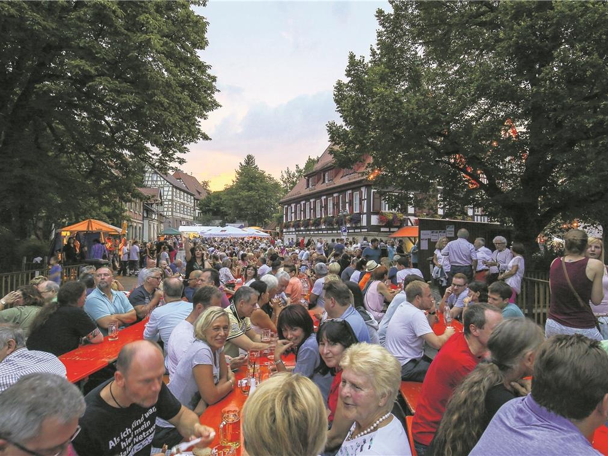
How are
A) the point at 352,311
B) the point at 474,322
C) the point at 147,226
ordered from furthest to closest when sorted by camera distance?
the point at 147,226 → the point at 352,311 → the point at 474,322

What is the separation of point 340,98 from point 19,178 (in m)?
11.2

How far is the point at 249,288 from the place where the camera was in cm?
559

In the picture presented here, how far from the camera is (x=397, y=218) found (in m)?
33.0

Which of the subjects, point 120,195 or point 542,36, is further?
point 120,195

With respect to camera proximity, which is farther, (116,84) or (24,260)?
(24,260)

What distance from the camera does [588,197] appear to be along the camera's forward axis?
1252 centimetres

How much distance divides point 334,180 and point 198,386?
124 ft

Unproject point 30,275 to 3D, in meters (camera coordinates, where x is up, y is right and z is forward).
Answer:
(-1.37, -7.93, 12.40)

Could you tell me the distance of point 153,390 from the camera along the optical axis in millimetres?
2599

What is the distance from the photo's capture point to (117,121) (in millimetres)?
14186

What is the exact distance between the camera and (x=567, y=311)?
15.4 ft

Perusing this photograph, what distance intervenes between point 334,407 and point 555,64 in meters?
11.6

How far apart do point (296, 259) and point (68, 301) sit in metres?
10.9

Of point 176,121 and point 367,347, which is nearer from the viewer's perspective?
point 367,347

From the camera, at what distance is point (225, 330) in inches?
148

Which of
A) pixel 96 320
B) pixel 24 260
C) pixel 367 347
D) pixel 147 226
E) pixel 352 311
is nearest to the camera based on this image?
pixel 367 347

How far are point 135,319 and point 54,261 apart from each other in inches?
274

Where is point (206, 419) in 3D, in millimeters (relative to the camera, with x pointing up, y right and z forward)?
(-1467, -748, 3270)

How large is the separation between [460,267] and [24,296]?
29.8ft

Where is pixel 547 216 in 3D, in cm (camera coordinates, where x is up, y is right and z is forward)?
(36, 786, 1377)

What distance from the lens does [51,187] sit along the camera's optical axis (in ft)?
40.6

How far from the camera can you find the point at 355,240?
2925cm
